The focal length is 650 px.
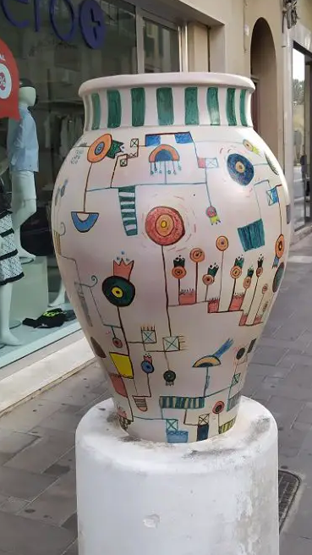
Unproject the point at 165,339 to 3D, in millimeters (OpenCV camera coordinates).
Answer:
(22, 144, 1538)

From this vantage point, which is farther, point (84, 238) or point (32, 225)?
point (32, 225)

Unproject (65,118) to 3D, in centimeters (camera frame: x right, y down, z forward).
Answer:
(-68, -120, 487)

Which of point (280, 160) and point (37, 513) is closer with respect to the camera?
point (37, 513)

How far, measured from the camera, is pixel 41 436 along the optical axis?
3480 millimetres

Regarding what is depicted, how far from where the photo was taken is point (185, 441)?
1.69m

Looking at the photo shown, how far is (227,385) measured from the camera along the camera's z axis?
1.67m

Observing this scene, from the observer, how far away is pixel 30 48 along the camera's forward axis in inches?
176

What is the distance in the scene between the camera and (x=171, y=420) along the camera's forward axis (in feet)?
5.47

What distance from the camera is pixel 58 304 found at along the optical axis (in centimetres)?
509

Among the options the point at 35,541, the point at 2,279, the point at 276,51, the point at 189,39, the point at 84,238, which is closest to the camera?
the point at 84,238

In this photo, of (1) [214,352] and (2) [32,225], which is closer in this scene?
(1) [214,352]

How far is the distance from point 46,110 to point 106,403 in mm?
3229

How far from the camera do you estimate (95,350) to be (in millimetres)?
1689

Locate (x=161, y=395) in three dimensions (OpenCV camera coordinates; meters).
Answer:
(0.02, 0.29, 1.63)

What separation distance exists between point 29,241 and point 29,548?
8.36 ft

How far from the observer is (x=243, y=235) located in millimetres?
1483

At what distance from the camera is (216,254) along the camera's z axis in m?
1.46

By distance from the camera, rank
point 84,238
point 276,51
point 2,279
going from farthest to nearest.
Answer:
point 276,51, point 2,279, point 84,238

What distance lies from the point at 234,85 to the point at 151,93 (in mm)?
219

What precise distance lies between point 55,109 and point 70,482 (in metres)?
2.85

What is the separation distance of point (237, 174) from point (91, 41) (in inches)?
156

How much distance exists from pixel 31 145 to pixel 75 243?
322cm
